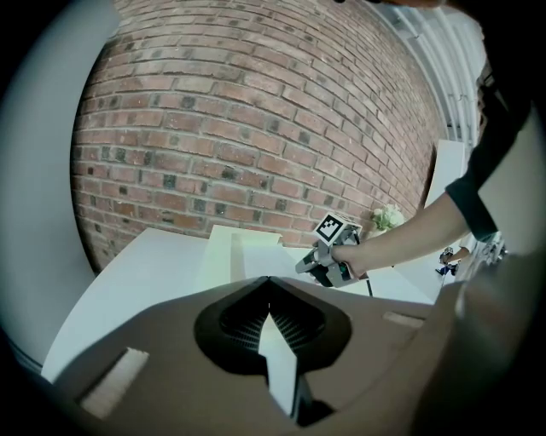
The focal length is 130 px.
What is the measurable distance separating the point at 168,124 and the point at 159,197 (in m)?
0.22

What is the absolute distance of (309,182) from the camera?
0.44 metres

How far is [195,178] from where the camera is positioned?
1.128 ft

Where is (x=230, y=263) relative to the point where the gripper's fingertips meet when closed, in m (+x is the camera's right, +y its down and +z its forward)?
(-0.102, 0.058, 0.174)

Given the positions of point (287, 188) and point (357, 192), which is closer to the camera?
point (287, 188)

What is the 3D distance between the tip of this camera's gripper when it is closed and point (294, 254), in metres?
0.41

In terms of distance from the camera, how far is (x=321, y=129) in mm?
378

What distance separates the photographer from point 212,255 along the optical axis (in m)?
0.28

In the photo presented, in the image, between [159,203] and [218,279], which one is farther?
[159,203]

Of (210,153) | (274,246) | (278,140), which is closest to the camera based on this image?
(210,153)

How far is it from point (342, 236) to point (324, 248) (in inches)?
2.27

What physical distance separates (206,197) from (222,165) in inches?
4.35

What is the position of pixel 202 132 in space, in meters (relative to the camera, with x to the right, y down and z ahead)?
(-0.193, -0.238, 0.301)

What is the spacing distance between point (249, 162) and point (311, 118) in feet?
0.84

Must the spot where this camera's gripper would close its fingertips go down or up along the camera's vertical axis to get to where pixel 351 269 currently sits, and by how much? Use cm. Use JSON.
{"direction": "down", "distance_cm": 5.9}

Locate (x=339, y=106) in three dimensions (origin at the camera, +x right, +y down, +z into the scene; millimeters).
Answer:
(256, -410, 355)

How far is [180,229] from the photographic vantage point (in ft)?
1.26

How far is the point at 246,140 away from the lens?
1.116ft

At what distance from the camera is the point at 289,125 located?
35.1cm

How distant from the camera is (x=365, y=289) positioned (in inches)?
14.36

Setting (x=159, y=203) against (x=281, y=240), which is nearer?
(x=159, y=203)

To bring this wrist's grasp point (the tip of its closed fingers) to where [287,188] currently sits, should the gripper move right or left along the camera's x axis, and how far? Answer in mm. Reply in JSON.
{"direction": "right", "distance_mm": 50}

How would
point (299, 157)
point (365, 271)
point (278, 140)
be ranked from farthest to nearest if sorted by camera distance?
point (299, 157), point (278, 140), point (365, 271)

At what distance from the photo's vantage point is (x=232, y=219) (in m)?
0.42

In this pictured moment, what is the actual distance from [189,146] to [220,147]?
0.296 ft

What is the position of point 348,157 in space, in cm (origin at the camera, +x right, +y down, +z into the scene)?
(31.0, -23.7, 44.2)

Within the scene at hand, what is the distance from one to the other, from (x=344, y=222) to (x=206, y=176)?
38.3 cm
